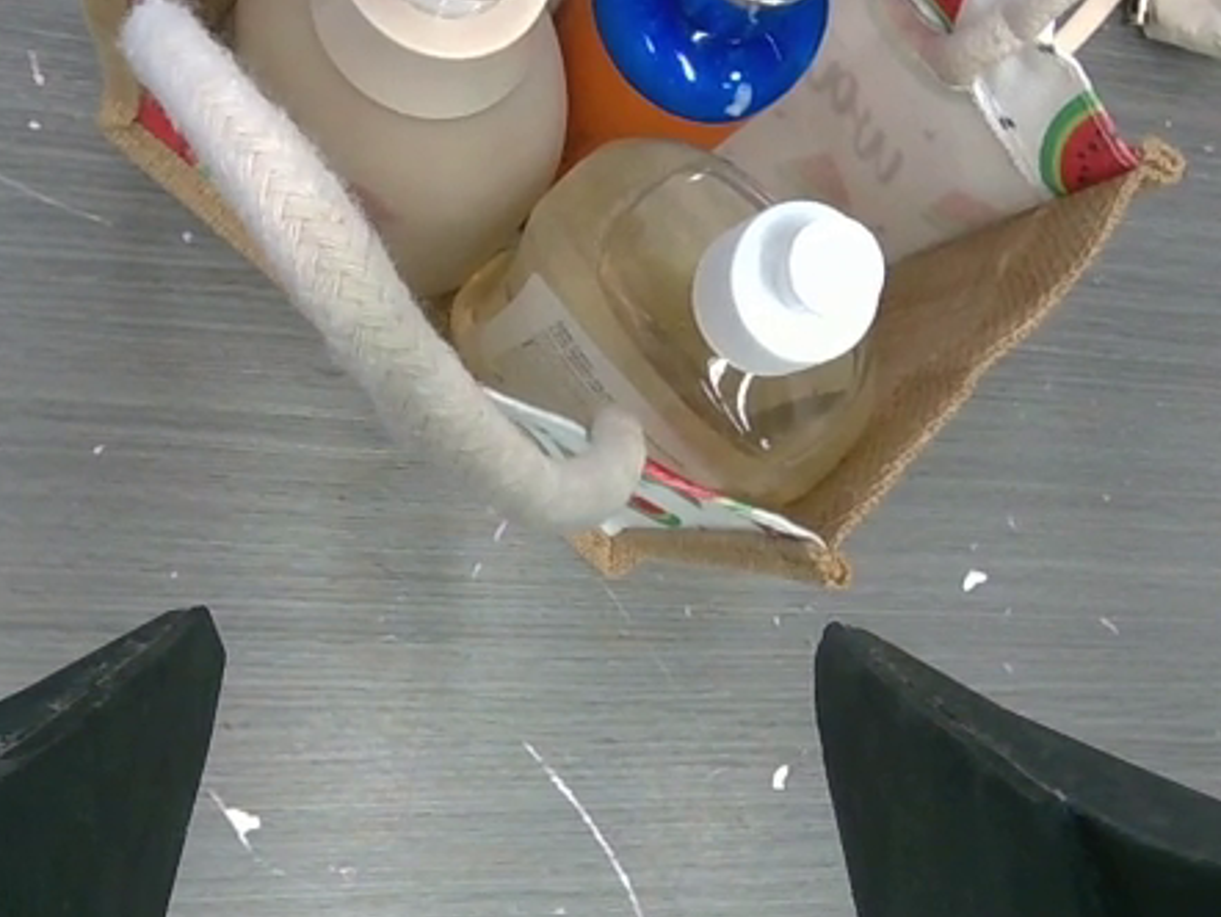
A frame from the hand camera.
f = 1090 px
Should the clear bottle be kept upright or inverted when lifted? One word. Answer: Upright
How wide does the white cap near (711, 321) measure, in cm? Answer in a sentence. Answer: The true width of the white cap near (711, 321) is 3.4 cm.
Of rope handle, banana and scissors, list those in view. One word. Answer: Handle
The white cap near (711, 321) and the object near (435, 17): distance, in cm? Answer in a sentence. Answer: The white cap near (711, 321) and the object near (435, 17) are 7.5 cm apart.
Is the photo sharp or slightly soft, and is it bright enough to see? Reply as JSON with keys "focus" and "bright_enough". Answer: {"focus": "slightly soft", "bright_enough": true}
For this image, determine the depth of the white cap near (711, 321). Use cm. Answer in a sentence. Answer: The estimated depth of the white cap near (711, 321) from the camera is 20.0 cm.
